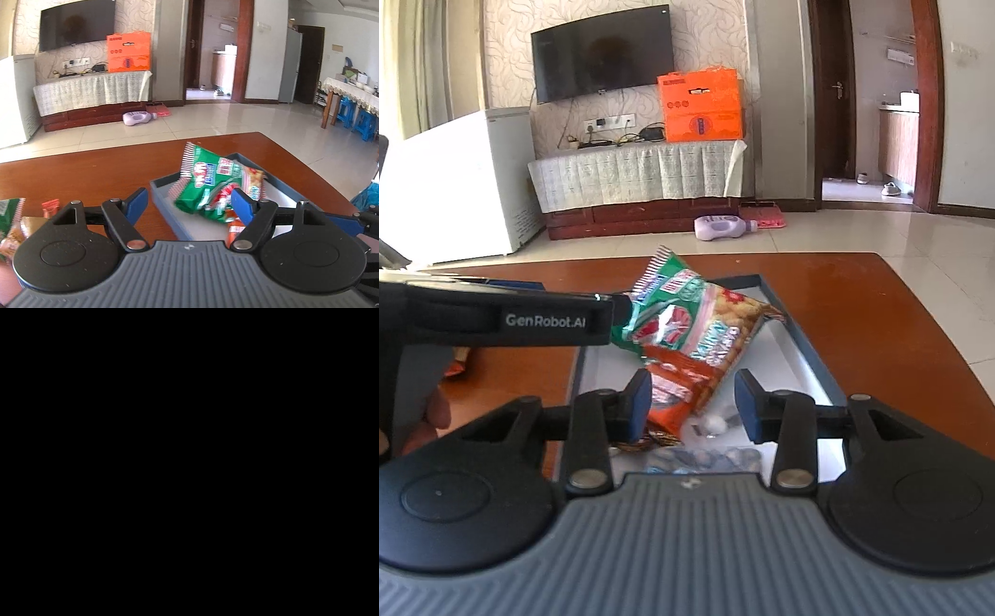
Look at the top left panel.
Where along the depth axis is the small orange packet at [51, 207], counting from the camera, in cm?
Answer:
Roughly 22.5cm from the viewpoint.
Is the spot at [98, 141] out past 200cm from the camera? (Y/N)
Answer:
N
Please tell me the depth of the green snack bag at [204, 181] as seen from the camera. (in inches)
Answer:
That's 9.0in.
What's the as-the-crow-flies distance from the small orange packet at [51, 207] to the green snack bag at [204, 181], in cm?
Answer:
Around 25.9cm.
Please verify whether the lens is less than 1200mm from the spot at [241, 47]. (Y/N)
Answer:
N
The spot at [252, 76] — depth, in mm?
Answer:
About 2620mm.
